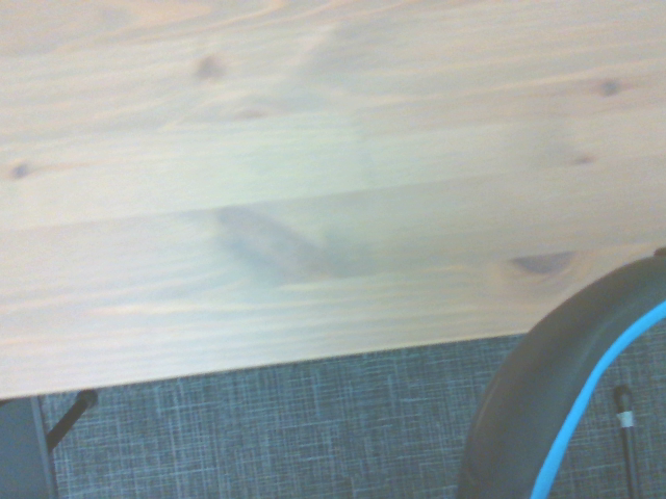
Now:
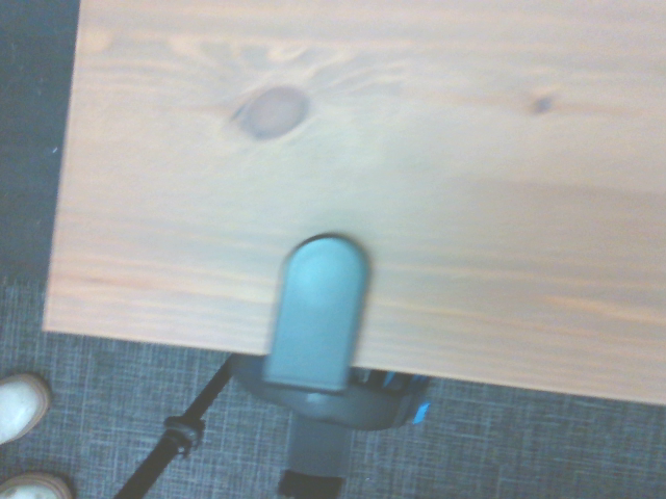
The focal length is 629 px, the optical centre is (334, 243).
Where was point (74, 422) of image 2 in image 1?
out of view
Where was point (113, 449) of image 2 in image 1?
out of view
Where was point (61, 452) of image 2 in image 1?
out of view
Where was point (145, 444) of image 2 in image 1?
out of view
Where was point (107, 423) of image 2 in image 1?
out of view
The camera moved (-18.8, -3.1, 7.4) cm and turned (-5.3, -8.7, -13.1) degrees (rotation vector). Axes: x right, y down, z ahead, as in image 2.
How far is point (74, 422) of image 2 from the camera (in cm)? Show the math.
Same point in image 1: out of view, so can't triangulate
Depth ~ 112.2 cm
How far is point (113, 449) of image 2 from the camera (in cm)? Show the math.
Same point in image 1: out of view, so can't triangulate
Depth ~ 111.9 cm
